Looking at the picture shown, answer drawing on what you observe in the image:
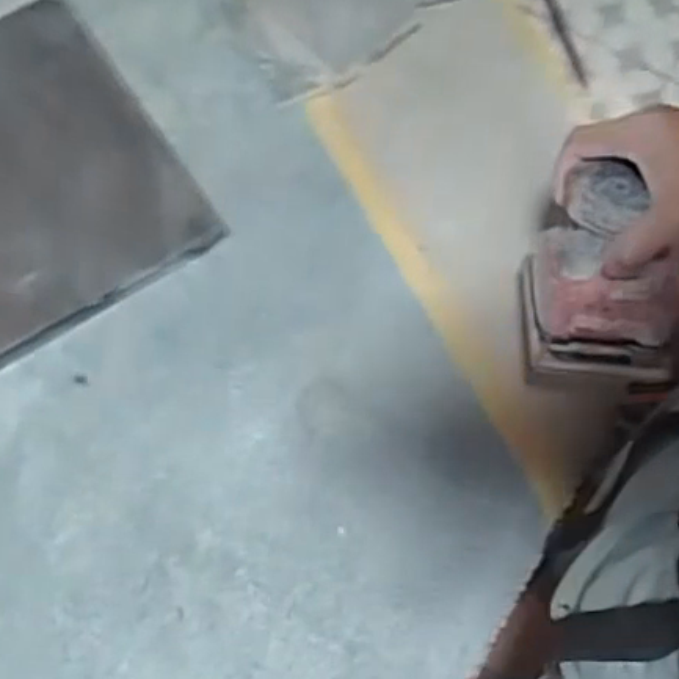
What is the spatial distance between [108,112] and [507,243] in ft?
1.216

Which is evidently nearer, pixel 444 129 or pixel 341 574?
pixel 341 574

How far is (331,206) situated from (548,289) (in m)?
0.257

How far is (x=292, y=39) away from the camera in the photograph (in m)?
0.904

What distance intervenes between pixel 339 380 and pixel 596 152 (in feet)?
0.889

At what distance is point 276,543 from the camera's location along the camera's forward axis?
718 millimetres

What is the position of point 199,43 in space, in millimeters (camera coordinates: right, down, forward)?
(-123, -260, 919)

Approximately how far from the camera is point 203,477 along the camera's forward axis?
748 millimetres

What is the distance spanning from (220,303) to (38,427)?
17.9 centimetres

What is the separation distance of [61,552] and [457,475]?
316mm

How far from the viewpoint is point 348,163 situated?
2.823ft

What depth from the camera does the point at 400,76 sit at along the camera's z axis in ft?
2.927

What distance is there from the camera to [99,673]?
677 mm

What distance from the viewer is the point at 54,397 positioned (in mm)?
785

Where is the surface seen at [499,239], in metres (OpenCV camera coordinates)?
(0.140, -0.083, 0.827)

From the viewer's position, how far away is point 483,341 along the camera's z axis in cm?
80.4

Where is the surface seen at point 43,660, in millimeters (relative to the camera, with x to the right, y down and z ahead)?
(-221, 240, 681)

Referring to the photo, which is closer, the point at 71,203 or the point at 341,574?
the point at 341,574

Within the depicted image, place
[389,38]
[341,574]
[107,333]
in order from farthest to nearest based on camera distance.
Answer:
1. [389,38]
2. [107,333]
3. [341,574]

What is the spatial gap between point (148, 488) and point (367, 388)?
0.194 metres

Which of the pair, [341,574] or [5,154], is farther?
[5,154]

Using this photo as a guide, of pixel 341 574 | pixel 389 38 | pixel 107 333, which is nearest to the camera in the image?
pixel 341 574

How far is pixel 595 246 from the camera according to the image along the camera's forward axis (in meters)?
0.628
